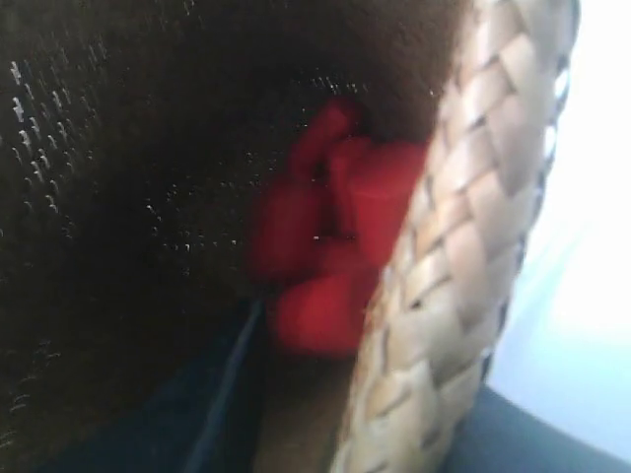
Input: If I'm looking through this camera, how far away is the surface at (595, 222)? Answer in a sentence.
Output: Relative to the camera, the surface at (595, 222) sits at a depth of 387 mm.
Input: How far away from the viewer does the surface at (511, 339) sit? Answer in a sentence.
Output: The z-distance from the camera to the surface at (511, 339) is 353 mm.
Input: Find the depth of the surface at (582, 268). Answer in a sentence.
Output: The distance between the lens and the surface at (582, 268) is 369 mm.
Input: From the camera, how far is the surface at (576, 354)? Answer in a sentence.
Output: The surface at (576, 354) sits 338 mm from the camera.
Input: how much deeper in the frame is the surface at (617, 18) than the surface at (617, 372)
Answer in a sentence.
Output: The depth gap between the surface at (617, 372) and the farther surface at (617, 18) is 141 mm.
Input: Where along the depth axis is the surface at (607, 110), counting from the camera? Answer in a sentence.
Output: From where the picture was taken, the surface at (607, 110) is about 441 mm away.
